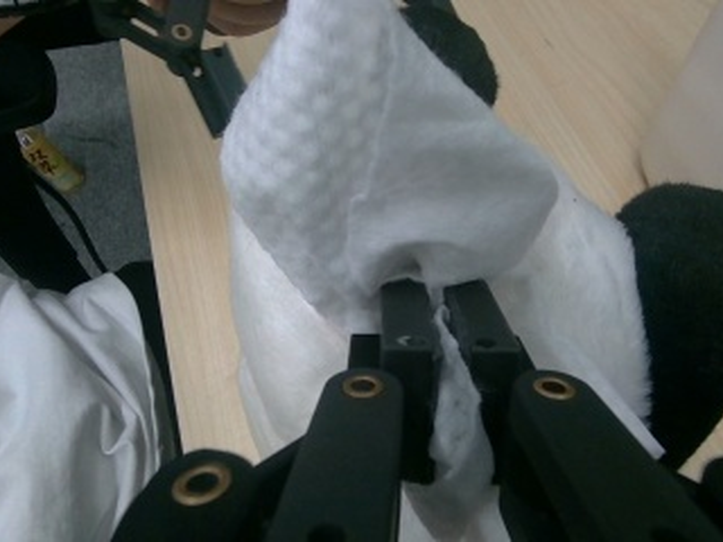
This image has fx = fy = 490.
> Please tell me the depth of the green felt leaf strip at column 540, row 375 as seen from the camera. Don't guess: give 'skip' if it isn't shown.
skip
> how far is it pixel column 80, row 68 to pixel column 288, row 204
approximately 65.1 in
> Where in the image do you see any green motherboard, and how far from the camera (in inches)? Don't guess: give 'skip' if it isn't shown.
skip
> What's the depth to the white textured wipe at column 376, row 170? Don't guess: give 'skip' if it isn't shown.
approximately 3.5 in
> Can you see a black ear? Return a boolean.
true
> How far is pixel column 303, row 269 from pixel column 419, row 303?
approximately 0.9 in
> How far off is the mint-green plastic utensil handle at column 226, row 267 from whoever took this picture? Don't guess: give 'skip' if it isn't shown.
skip
